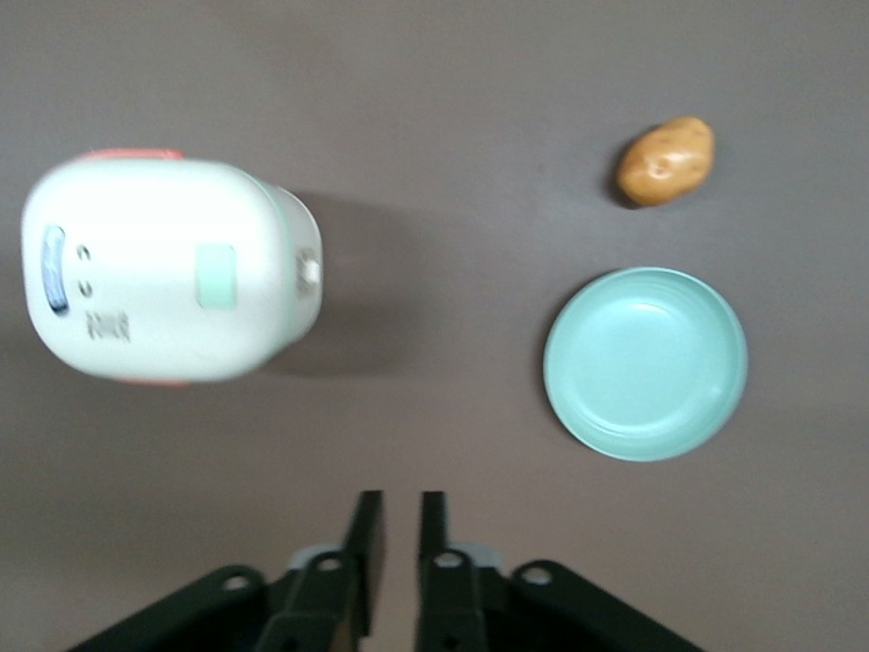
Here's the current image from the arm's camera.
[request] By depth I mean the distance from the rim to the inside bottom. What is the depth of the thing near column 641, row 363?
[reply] ~14 millimeters.
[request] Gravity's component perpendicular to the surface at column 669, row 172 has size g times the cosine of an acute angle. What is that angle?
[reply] ~14 deg.
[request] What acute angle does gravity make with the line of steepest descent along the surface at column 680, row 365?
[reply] ~89 deg.
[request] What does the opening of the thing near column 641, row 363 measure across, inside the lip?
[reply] ~188 millimeters.
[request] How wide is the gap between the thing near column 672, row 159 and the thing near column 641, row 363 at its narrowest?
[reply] ~60 millimeters.
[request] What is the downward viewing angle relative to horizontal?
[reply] ~82 deg.
